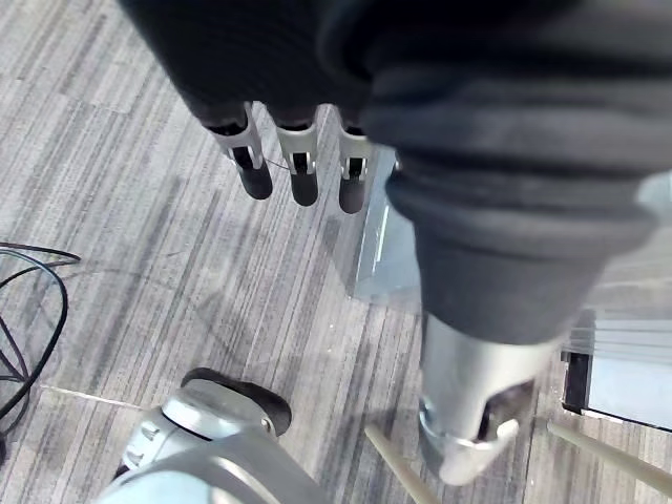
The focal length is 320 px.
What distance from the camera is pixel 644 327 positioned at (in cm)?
28.8

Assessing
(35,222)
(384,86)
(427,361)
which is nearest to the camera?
(384,86)

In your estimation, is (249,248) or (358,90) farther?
(249,248)

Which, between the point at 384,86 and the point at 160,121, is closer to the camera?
the point at 384,86

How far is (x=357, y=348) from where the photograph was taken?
59.1 cm

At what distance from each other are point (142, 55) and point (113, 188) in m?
0.267

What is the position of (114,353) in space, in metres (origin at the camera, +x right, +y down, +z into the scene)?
(-0.366, 0.147, 0.511)

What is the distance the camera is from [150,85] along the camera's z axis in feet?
1.945

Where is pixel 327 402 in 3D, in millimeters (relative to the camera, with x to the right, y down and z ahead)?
(-30, 250, 564)

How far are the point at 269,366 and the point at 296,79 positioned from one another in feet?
1.810

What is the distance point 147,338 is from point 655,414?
0.862 metres

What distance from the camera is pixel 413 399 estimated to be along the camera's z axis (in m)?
0.597

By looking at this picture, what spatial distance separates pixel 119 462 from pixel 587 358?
34.33 inches

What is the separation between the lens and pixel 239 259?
0.574m

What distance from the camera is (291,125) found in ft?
0.406

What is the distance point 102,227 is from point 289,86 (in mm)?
617

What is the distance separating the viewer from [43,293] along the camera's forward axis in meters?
0.505

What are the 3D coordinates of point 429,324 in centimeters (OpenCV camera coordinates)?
(2.2, 1.6, 8.1)

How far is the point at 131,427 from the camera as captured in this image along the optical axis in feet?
1.632

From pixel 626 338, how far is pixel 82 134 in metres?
0.867

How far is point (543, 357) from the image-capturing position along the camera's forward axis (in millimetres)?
78

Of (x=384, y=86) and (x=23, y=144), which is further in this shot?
(x=23, y=144)

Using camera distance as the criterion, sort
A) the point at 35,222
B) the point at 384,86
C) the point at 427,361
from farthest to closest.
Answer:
the point at 35,222
the point at 427,361
the point at 384,86
